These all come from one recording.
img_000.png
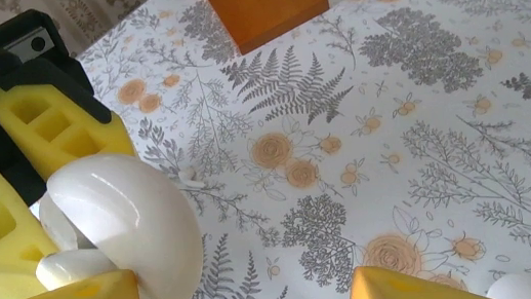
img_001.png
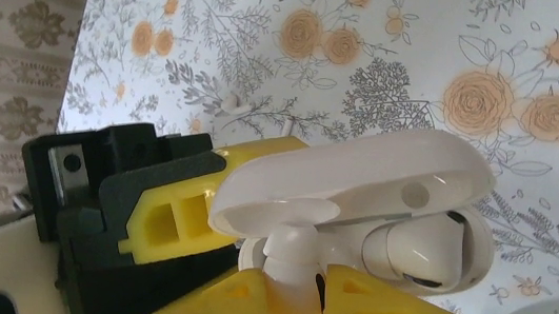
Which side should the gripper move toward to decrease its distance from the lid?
Right
